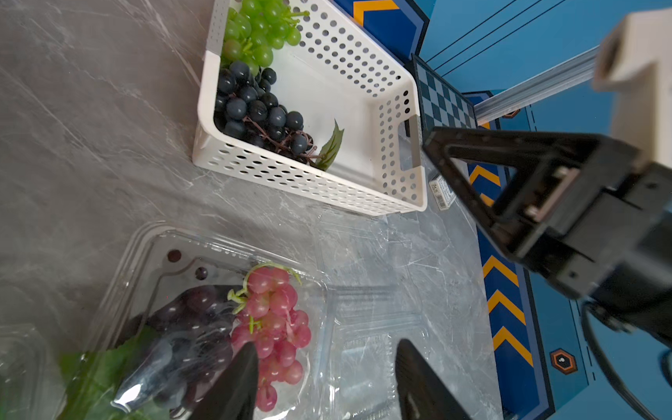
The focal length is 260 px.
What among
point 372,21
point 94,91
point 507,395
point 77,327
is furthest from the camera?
point 507,395

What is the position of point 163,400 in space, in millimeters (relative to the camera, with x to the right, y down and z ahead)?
(-98, 101, 148)

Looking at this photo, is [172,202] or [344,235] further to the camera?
[344,235]

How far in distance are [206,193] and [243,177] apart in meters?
0.038

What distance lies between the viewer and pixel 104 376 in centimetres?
13.8

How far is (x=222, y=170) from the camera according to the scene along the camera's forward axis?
0.830 feet

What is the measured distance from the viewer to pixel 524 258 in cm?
14.1

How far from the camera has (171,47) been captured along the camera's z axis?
0.254 metres

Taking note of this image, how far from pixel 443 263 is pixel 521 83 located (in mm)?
517

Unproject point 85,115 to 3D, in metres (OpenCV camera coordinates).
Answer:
(-0.198, -0.070, 0.200)

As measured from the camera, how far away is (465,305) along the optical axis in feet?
1.808

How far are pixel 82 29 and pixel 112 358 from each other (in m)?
0.243

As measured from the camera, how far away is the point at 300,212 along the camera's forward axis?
1.051ft

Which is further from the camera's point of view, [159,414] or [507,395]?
[507,395]

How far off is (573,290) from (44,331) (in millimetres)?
305

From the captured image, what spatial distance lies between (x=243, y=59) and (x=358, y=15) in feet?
1.250

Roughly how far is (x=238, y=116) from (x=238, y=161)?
39 mm

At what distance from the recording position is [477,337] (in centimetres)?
55.9

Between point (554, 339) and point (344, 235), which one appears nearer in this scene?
point (344, 235)

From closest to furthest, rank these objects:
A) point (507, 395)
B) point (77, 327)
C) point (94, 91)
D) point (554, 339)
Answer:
point (77, 327) → point (94, 91) → point (554, 339) → point (507, 395)

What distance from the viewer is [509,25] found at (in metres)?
0.545

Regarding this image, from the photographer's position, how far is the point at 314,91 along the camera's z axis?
374mm

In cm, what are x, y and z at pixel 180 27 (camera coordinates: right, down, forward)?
(-16.1, -17.8, 26.5)
